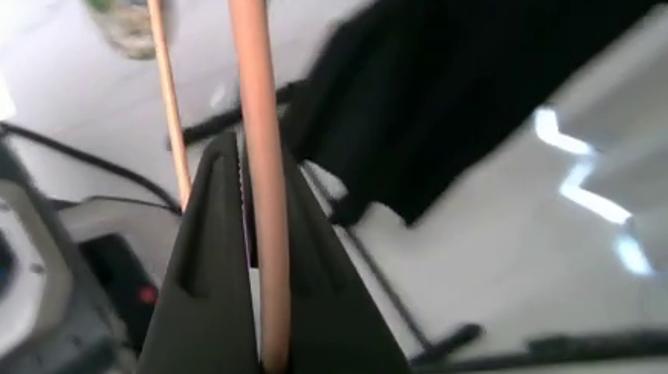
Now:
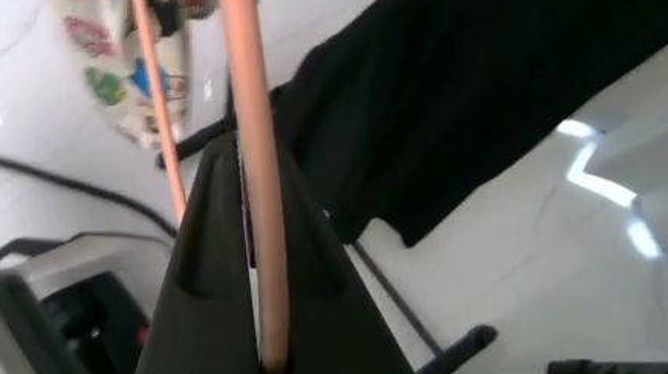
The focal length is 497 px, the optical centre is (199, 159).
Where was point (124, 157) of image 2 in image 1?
[134, 136]
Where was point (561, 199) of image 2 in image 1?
[554, 210]
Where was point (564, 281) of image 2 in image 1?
[553, 289]
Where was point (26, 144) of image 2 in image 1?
[44, 117]
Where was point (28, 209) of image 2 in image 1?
[43, 174]
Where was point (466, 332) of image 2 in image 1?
[455, 327]
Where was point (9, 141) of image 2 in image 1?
[29, 113]
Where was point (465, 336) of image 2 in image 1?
[453, 332]
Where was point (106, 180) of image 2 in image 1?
[118, 157]
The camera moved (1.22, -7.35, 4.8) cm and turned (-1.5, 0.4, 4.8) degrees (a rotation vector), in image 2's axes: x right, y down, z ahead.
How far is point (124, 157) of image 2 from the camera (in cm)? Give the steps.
Same point in image 1: (134, 136)
Lens distortion: small
Without the rotation = (134, 136) rotated by (1.5, -0.4, -4.8) degrees = (128, 129)
Shift in y = 129 - 157 = -28 px
Pixels from centre = 129 - 159 = -30 px
Depth = (focal length * move down - pixels from centre * move ahead) / shift = (497 * (-7.35) - (-30) * 4.8) / (-28) = (-3652.95 - (-144)) / (-28) = -3508.95 / (-28) = 125.3 cm
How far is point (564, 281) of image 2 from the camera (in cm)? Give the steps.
Same point in image 1: (553, 289)
Lens distortion: too large to triangulate
Depth ~ 112.9 cm
